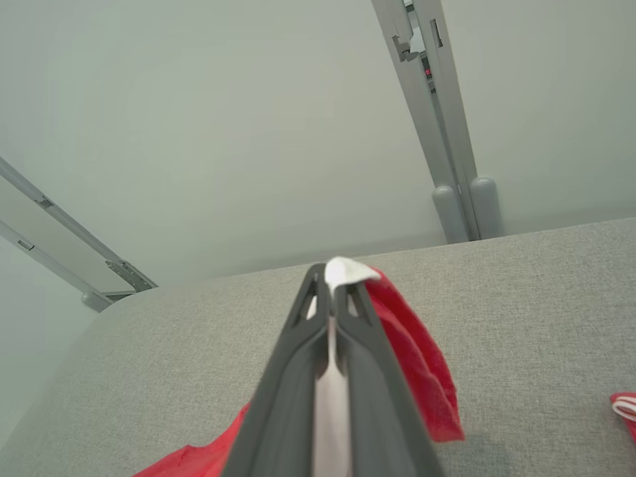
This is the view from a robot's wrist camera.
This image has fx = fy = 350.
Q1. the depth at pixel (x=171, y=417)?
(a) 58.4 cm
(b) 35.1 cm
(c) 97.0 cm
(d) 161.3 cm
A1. b

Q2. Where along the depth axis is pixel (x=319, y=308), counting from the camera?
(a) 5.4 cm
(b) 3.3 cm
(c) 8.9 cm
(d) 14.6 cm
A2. c

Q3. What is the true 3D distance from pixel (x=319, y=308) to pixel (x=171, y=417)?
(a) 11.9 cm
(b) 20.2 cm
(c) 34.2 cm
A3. c

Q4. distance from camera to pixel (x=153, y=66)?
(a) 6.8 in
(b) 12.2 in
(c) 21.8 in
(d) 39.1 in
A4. c

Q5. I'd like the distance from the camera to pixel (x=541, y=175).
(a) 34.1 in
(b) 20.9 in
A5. b

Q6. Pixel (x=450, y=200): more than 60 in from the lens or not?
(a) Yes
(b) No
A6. b

